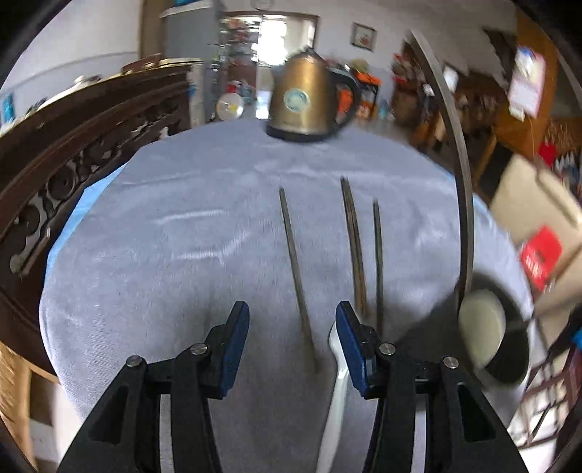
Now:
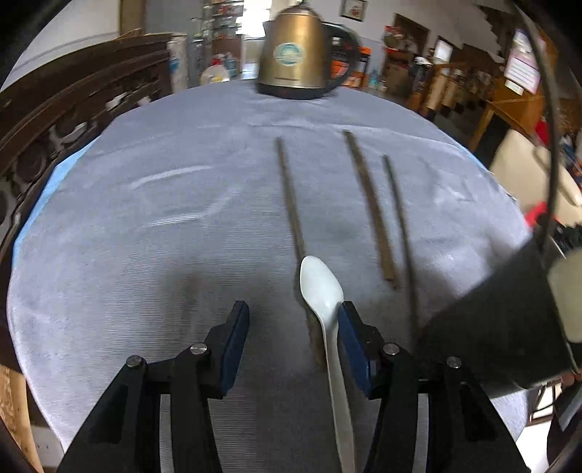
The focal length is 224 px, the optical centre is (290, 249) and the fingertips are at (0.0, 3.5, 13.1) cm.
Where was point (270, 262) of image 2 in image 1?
[270, 295]
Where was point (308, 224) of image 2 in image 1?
[301, 266]
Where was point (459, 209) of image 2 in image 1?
[441, 249]
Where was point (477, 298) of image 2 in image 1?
[441, 327]
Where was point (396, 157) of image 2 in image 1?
[386, 203]
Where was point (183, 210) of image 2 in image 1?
[200, 248]
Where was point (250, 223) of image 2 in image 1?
[256, 263]
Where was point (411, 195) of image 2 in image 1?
[394, 239]
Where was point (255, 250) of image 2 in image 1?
[259, 285]
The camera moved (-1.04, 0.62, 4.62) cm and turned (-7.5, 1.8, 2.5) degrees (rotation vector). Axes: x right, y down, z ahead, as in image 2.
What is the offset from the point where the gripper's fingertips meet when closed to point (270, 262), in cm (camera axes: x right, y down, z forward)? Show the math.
In image 1: (270, 295)
Lens distortion: small
Without the rotation = (270, 295) rotated by (7.5, -1.8, -2.5) degrees = (265, 266)
Shift in x = 265 − 270 = -5 px, too small to triangulate
Depth by eye ≈ 14.3 cm
Right of the camera = (x − centre x) × depth ÷ focal length = (270 − 290) × 14.3 ÷ 224 = -1.3 cm
Down from the camera = (y − centre y) × depth ÷ focal length = (262 − 249) × 14.3 ÷ 224 = 0.8 cm
From the fingertips = (right, down, depth) − fingertips = (-1.3, 0.8, 14.3) − (0.0, 3.5, 13.1) = (-1.3, -2.7, 1.2) cm
If I closed now, would that point be between the fingertips? no
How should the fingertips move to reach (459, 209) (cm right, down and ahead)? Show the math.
In image 1: (441, 249)
Lens distortion: too large to triangulate
Depth by eye ≈ 21.2 cm
Right of the camera ≈ 20.6 cm
Down from the camera ≈ -4.9 cm
From the fingertips = (right, down, depth) − fingertips = (20.6, -4.9, 21.2) − (0.0, 3.5, 13.1) = (20.6, -8.4, 8.1) cm
If I closed now, would that point be between the fingertips? no
